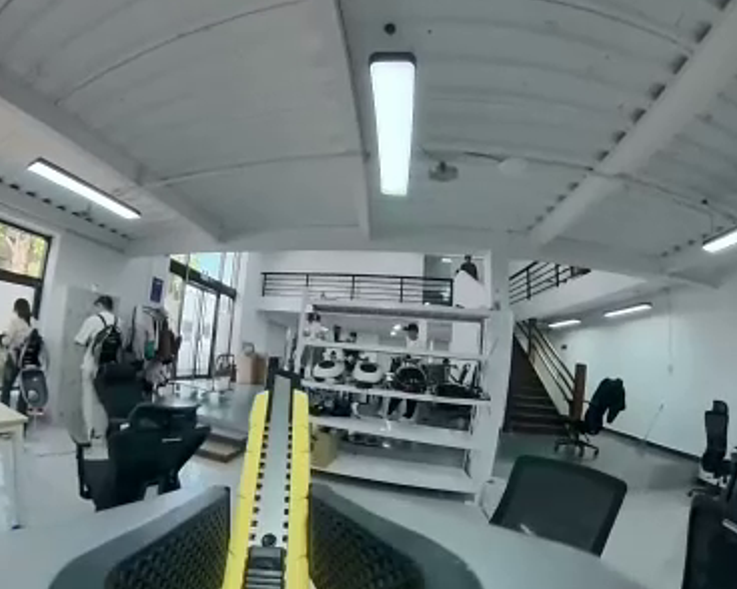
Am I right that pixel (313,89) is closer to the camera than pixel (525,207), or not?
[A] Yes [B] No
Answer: A
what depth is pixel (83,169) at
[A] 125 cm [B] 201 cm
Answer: B
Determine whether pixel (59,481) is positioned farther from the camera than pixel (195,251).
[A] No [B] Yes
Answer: A
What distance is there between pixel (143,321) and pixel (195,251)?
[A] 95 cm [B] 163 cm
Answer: B
